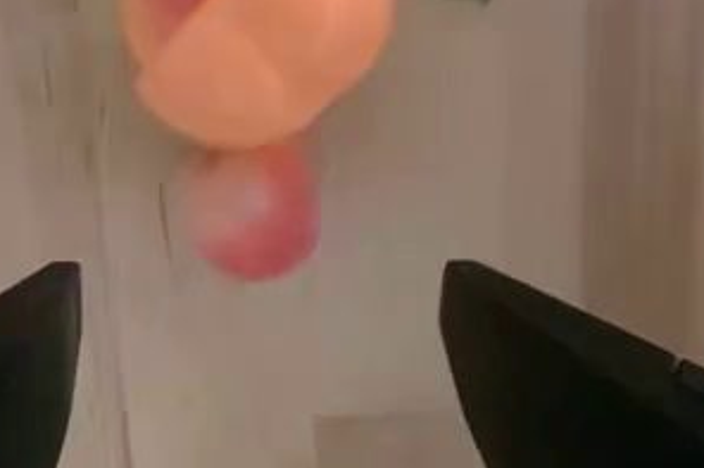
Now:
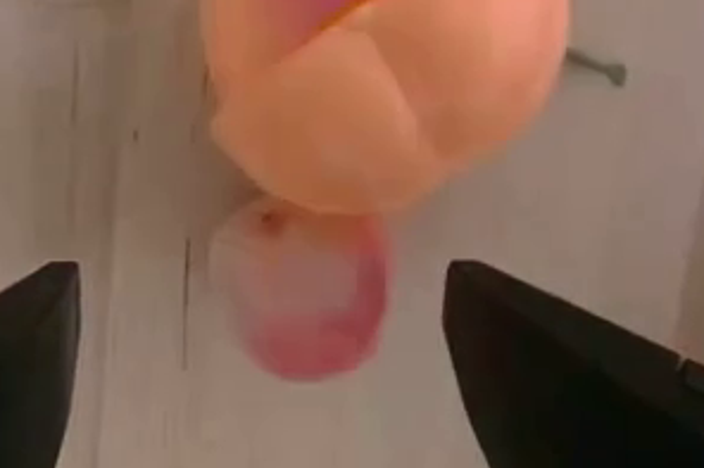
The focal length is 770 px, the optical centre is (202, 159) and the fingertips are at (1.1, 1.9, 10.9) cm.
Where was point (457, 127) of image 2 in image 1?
[312, 70]
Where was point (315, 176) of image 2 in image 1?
[220, 121]
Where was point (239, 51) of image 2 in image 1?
[143, 36]
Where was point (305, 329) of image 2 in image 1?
[256, 240]
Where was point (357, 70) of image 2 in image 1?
[225, 39]
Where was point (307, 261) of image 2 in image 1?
[245, 186]
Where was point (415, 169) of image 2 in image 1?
[289, 106]
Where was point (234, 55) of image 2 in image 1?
[141, 40]
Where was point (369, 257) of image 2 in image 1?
[292, 175]
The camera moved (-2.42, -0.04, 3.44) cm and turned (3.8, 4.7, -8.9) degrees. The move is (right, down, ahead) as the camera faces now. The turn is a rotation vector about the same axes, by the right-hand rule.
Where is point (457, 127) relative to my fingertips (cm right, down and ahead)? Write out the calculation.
Match in image 1: (312, 70)
Lens distortion: small
Without the rotation = (312, 70) rotated by (-3.8, -4.7, 8.9) degrees = (256, 135)
Shift in x = 256 − 457 = -201 px
Pixels from centre = 256 − 202 = 54 px
Depth = (focal length × move right − pixels from centre × move ahead) ÷ shift = (770 × (-2.42) − 54 × 3.44) ÷ (-201) = (-1863.4 − 185.76) ÷ (-201) = -2049.16 ÷ (-201) = 10.2 cm
Right of the camera = (x − centre x) × depth ÷ focal length = (457 − 202) × 10.2 ÷ 770 = 3.4 cm
Down from the camera = (y − centre y) × depth ÷ focal length = (127 − 159) × 10.2 ÷ 770 = -0.4 cm
From the fingertips = (right, down, depth) − fingertips = (3.4, -0.4, 10.2) − (1.1, 1.9, 10.9) = (2.3, -2.3, -0.7) cm
Between the fingers? no
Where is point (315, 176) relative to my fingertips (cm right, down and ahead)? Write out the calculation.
Match in image 1: (220, 121)
Lens distortion: small
Without the rotation = (220, 121) rotated by (-3.8, -4.7, 8.9) degrees = (159, 170)
Shift in x = 159 − 315 = -156 px
Pixels from centre = 159 − 202 = -43 px
Depth = (focal length × move right − pixels from centre × move ahead) ÷ shift = (770 × (-2.42) − (-43) × 3.44) ÷ (-156) = (-1863.4 − (-147.92)) ÷ (-156) = -1715.48 ÷ (-156) = 11.0 cm
Right of the camera = (x − centre x) × depth ÷ focal length = (315 − 202) × 11.0 ÷ 770 = 1.6 cm
Down from the camera = (y − centre y) × depth ÷ focal length = (176 − 159) × 11.0 ÷ 770 = 0.2 cm
From the fingertips = (right, down, depth) − fingertips = (1.6, 0.2, 11.0) − (1.1, 1.9, 10.9) = (0.5, -1.7, 0.1) cm
Between the fingers? maybe
